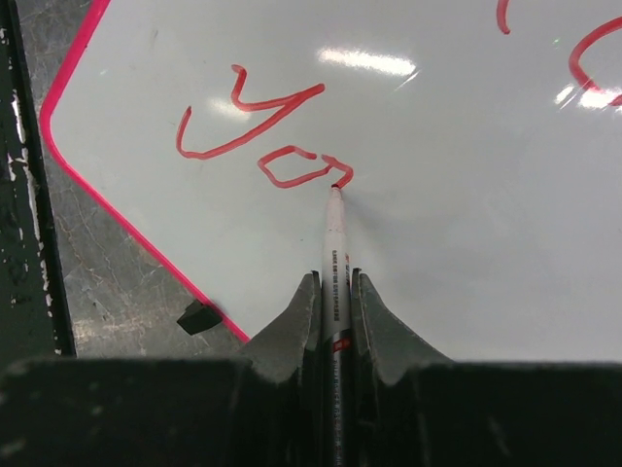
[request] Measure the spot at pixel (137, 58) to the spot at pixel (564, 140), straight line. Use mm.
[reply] Roughly 175 millimetres
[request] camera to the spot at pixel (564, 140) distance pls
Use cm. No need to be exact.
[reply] Roughly 14 centimetres
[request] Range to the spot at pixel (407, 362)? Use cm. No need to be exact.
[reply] Roughly 7 centimetres
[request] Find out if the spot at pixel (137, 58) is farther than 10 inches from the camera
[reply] No
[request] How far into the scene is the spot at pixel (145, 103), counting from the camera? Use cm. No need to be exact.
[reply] Roughly 20 centimetres
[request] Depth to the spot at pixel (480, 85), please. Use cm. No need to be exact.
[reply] Roughly 14 centimetres
